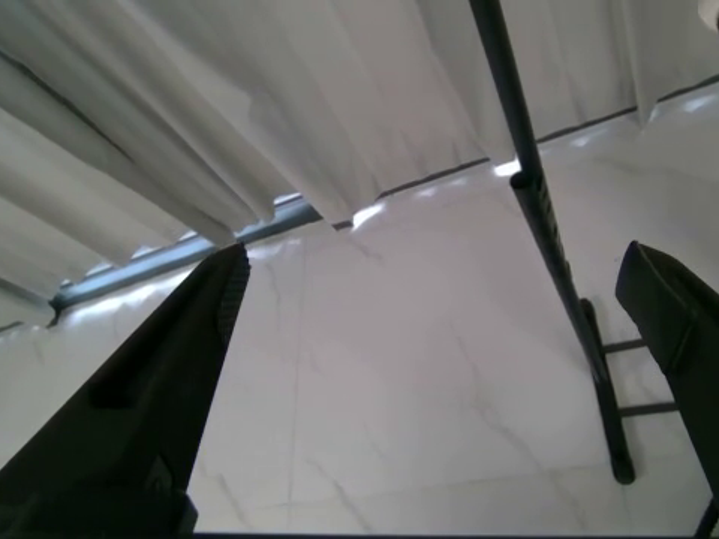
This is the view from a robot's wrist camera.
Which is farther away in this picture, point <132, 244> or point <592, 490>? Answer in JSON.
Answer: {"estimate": "point <132, 244>"}
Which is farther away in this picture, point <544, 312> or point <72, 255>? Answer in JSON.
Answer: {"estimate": "point <72, 255>"}
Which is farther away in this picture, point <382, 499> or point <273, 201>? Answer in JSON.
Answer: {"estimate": "point <273, 201>"}
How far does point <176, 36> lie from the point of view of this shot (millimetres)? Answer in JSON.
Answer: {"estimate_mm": 1068}
